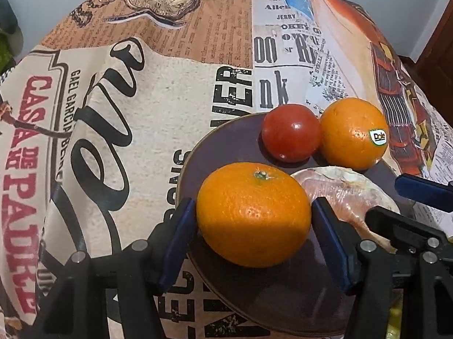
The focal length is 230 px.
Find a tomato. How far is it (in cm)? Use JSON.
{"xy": [290, 128], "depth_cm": 16.8}
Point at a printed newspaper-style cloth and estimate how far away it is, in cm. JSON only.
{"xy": [75, 153], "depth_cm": 12.9}
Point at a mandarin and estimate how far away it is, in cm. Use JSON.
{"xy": [254, 214], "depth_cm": 9.8}
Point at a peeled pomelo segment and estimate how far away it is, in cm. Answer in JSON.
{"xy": [349, 192], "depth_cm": 15.8}
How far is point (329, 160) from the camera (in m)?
0.184
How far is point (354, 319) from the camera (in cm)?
4.3
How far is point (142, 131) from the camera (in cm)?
18.2
